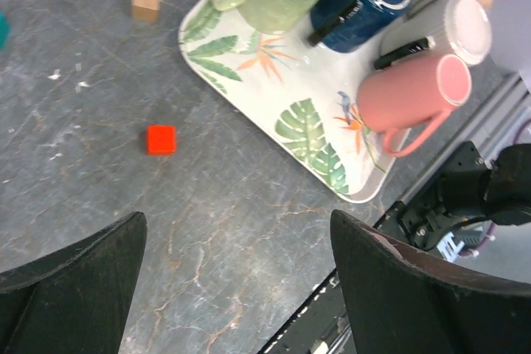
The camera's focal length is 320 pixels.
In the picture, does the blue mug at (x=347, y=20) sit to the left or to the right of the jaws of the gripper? Right
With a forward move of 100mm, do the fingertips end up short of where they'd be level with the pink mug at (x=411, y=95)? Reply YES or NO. YES
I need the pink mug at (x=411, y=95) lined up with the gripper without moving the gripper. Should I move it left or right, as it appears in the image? Left
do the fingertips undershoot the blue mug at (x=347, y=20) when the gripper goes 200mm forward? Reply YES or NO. YES
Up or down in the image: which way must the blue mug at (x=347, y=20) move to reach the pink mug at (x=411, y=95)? Down
